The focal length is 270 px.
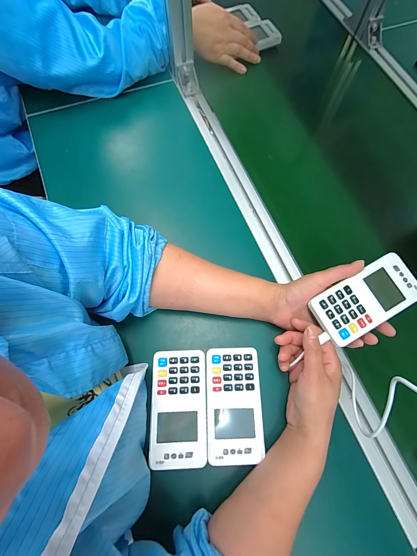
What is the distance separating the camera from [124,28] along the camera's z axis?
0.508 m

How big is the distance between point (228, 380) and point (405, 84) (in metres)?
0.767

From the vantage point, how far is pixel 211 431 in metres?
0.329

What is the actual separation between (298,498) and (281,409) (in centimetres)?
9.4

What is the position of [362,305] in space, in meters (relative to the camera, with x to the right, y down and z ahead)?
(0.196, 0.036, 0.335)

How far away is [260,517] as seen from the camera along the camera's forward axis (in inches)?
10.60

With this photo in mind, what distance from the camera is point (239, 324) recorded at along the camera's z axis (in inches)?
15.76

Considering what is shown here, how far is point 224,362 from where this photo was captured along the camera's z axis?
0.359m

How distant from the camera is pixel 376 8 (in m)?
0.602

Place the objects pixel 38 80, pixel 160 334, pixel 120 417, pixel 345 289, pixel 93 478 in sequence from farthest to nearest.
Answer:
pixel 38 80 → pixel 160 334 → pixel 345 289 → pixel 120 417 → pixel 93 478

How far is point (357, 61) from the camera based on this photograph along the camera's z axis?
2.221ft

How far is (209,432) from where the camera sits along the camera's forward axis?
329mm

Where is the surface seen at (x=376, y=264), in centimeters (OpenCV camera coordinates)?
(22.4, -1.7, 34.9)

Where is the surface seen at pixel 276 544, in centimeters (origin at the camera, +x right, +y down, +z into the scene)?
(6.6, 26.2, 25.5)

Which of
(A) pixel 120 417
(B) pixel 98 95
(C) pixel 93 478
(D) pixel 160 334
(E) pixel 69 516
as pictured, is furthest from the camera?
(B) pixel 98 95

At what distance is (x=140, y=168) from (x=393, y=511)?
2.084 feet

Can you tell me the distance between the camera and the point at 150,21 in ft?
1.682

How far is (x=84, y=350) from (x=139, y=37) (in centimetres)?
57.9

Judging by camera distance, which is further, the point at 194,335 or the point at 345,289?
the point at 194,335

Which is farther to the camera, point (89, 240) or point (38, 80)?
point (38, 80)

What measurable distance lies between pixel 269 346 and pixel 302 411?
0.351 feet

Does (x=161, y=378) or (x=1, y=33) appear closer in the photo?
(x=161, y=378)

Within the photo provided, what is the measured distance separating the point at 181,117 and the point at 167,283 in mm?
387
